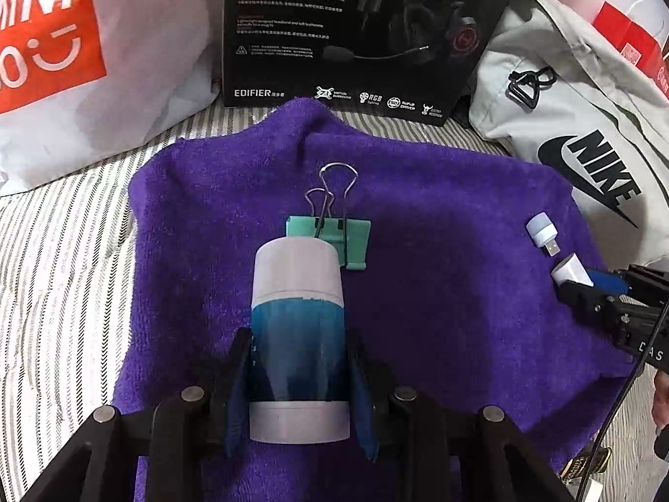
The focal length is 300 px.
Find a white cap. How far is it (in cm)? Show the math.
Pixel: (292, 266)
Edge pixels: (254, 272), (339, 271)
Size in pixels = sqrt((339 - 254)^2 + (272 - 271)^2) = 85 px
True size: about 3.2 cm
Distance = focal length * true size / size in pixels = 300 * 3.2 / 85 = 11.3 cm
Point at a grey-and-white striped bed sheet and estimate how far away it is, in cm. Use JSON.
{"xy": [42, 308], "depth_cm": 12.7}
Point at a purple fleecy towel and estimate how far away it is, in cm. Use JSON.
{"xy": [452, 301], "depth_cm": 15.6}
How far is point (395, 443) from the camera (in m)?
0.060
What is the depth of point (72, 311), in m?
0.131
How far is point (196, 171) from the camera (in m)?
0.145
